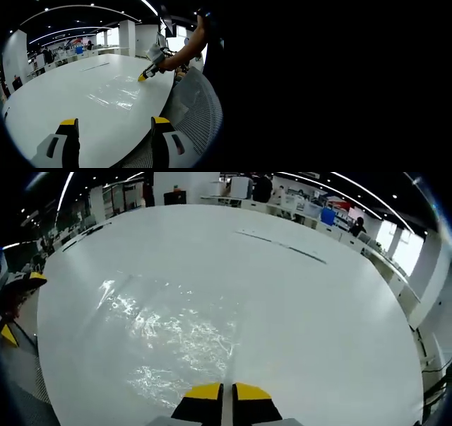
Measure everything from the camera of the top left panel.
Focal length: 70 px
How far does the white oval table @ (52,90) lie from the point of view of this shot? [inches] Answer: approx. 13.3 inches
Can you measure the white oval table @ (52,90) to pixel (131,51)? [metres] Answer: approx. 4.845 metres
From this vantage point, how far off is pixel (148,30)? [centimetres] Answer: approx. 359.5 centimetres
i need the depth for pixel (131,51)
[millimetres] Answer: approx. 4392 millimetres
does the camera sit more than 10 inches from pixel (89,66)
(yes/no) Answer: yes
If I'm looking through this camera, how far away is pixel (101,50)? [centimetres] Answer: approx. 296.5 centimetres
